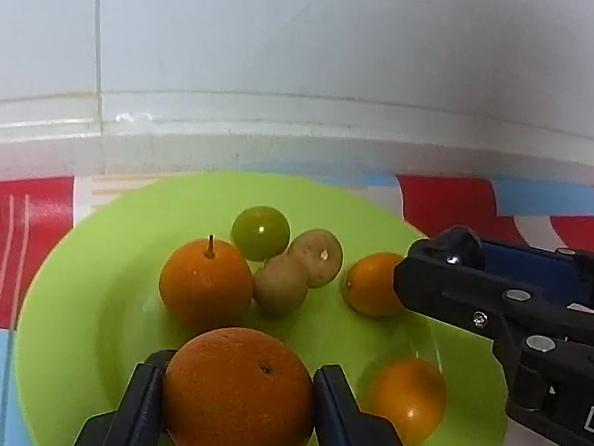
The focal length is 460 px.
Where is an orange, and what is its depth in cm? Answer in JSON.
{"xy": [236, 388], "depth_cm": 10.5}
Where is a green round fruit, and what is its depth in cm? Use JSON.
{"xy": [261, 228], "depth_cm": 23.2}
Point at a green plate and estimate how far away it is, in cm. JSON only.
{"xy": [93, 317], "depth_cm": 19.5}
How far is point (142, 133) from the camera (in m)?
0.256
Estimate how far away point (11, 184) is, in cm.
24.9
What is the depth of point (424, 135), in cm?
29.6
